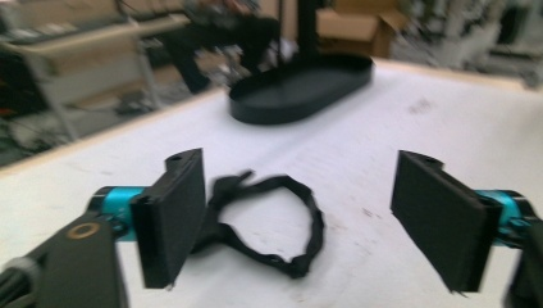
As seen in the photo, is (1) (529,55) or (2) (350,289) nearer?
(2) (350,289)

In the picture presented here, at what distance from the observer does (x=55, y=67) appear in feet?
6.839

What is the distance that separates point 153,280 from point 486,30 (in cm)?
264.2

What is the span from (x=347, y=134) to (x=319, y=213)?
0.152 m

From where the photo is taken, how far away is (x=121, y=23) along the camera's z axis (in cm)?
139.8

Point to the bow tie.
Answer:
[269,222]

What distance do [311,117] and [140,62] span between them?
176.1 cm

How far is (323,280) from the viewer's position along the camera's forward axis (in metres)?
0.187

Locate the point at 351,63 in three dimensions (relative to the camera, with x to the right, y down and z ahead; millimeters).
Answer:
(160, -176, 544)

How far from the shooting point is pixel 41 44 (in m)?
1.118

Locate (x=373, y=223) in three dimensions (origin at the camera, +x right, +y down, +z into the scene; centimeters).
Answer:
(8.4, 5.8, 22.5)

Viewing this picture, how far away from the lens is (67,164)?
33.3cm

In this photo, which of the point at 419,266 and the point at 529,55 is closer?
the point at 419,266

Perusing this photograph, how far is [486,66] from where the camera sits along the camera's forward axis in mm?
2126

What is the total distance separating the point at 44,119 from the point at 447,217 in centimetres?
262.7

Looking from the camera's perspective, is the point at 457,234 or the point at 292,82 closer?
the point at 457,234

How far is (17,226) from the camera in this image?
0.821 feet

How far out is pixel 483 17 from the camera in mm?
2123
